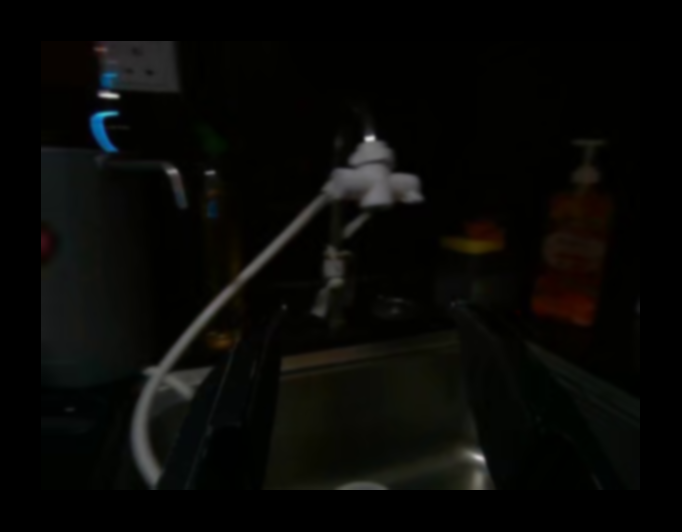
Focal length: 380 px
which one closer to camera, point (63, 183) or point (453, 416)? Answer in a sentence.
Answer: When point (63, 183) and point (453, 416) are compared by distance to the camera, the closer is point (63, 183).
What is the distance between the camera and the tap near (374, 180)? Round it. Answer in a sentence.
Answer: The camera sees the tap near (374, 180) at a depth of 33 cm.
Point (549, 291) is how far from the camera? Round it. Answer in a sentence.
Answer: In this image, the depth of point (549, 291) is roughly 56 cm.
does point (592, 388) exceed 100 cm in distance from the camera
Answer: no
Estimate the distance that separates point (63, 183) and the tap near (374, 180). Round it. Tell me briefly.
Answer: Straight-line distance, point (63, 183) to the tap near (374, 180): 27 cm.
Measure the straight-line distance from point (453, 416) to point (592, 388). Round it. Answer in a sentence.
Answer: The real-world distance between point (453, 416) and point (592, 388) is approximately 18 cm.
